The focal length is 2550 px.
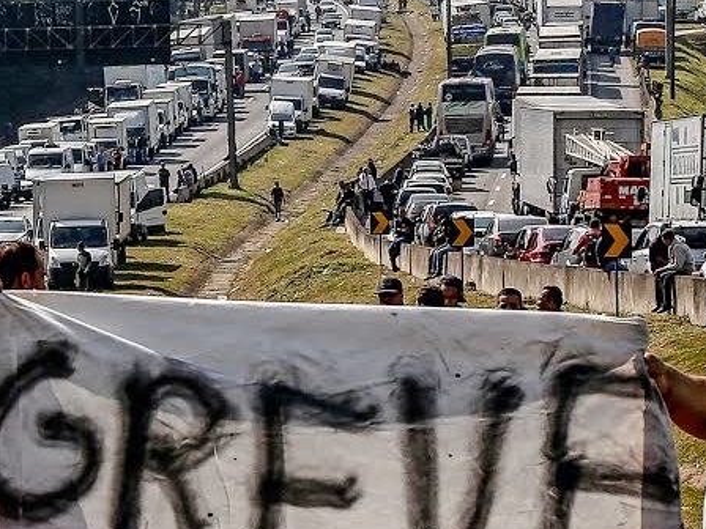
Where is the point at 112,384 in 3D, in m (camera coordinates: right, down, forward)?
(-0.61, 0.31, 6.50)

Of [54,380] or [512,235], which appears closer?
[54,380]

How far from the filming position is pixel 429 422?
21.1ft

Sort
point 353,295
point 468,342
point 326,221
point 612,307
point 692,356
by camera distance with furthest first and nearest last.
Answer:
point 326,221, point 353,295, point 612,307, point 692,356, point 468,342

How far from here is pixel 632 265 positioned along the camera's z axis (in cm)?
4031

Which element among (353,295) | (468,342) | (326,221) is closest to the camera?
(468,342)

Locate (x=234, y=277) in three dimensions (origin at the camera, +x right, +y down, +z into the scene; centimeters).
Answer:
(-257, 29, 5524)

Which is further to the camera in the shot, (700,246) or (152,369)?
(700,246)

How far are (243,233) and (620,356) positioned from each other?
2458 inches

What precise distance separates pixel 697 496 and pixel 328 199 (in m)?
62.9

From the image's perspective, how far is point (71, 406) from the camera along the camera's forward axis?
6519 mm

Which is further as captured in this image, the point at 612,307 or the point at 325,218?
the point at 325,218

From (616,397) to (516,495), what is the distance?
0.36 metres

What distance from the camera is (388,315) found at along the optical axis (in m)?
6.45

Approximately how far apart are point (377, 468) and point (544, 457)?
42 cm

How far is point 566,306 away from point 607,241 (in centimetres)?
370

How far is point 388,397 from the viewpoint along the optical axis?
6.47 m

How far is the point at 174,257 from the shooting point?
5912cm

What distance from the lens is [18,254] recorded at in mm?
8519

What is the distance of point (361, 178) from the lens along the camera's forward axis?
63515mm

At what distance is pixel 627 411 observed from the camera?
6.44 m

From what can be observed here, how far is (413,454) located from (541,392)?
0.36 meters

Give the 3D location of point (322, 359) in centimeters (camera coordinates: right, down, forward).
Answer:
(-8, 24, 648)
